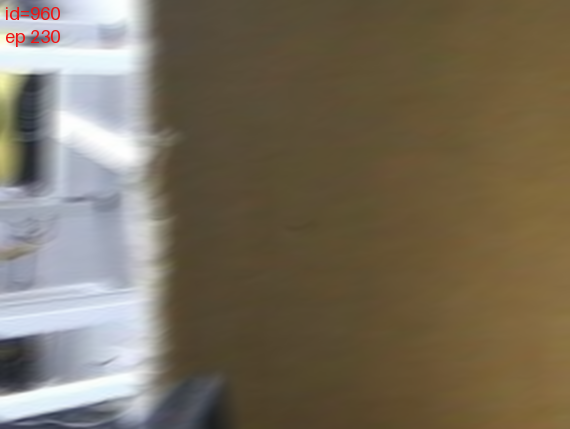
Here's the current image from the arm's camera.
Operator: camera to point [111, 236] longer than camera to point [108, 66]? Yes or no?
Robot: Yes
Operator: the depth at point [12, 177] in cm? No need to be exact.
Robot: Around 347 cm
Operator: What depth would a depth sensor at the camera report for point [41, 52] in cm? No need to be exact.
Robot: Around 210 cm
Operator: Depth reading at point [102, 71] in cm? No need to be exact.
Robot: Around 220 cm
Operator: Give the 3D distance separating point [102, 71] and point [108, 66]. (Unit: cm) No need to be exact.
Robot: Around 2 cm
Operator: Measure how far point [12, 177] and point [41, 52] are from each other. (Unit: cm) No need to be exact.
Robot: Around 144 cm
